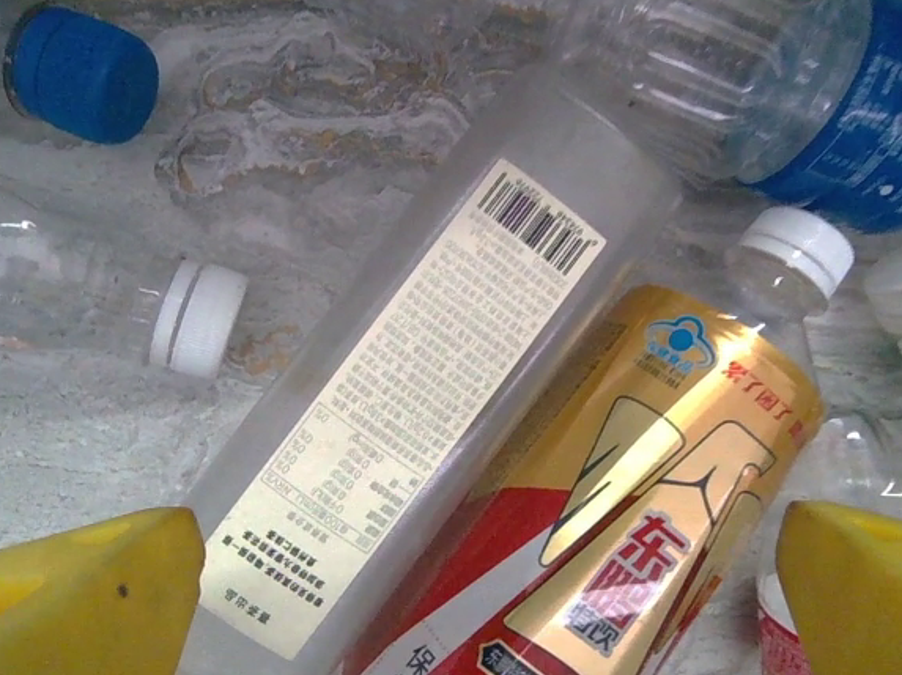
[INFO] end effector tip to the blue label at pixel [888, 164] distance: 14.6 centimeters
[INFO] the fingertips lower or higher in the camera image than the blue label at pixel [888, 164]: lower
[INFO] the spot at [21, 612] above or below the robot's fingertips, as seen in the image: below
